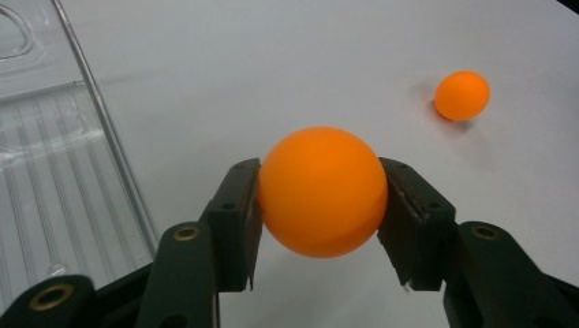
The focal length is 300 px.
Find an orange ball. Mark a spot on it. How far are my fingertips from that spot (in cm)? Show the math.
Where the fingertips would meet: at (314, 183), depth ≈ 11.4 cm
Orange ball: at (322, 192), depth ≈ 7.1 cm
Ahead = object depth - fingertip depth = 7.1 - 11.4 = -4.3 cm
Right of the fingertips ≈ -0.2 cm
Down from the fingertips ≈ -0.1 cm
Straight-line distance = √(ahead² + right² + down²) = √((-4.3)² + (-0.2)² + (-0.1)²) = 4.3 cm
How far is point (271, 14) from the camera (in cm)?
28.1
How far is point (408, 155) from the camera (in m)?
0.23
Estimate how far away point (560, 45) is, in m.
0.36
